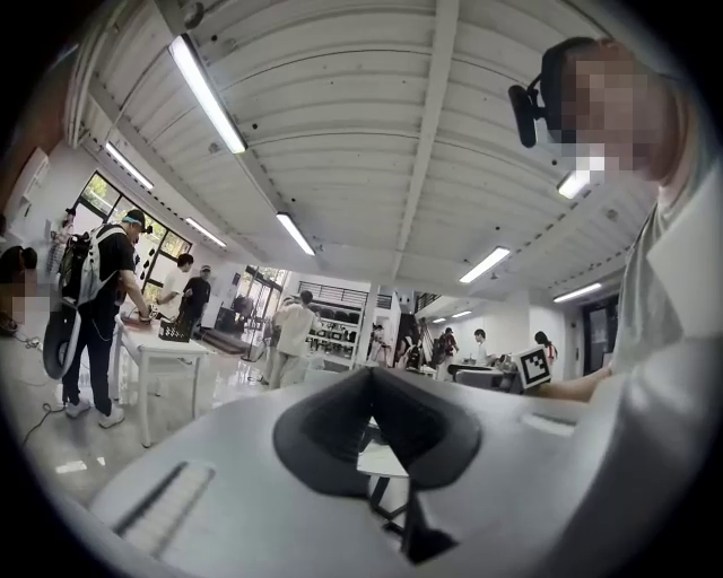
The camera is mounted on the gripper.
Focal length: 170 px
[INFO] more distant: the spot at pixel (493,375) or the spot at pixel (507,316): the spot at pixel (507,316)
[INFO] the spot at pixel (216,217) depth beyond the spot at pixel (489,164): 162 cm
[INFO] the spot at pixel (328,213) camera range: 250 cm
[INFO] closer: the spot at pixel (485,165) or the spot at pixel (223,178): the spot at pixel (485,165)
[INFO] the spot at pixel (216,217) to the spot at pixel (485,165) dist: 464 cm
